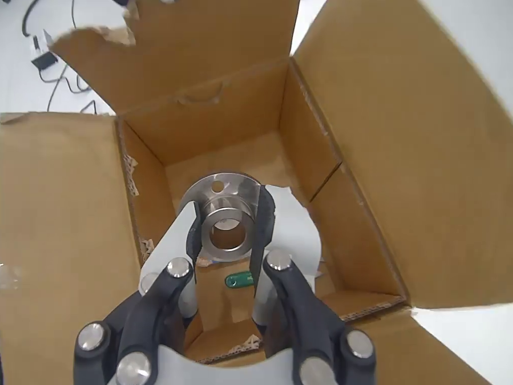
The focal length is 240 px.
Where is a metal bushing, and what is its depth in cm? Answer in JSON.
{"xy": [225, 197], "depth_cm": 12.6}
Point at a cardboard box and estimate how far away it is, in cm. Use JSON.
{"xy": [429, 200], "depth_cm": 18.4}
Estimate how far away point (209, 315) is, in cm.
37.4
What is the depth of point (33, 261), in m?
0.213
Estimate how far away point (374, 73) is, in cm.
20.2
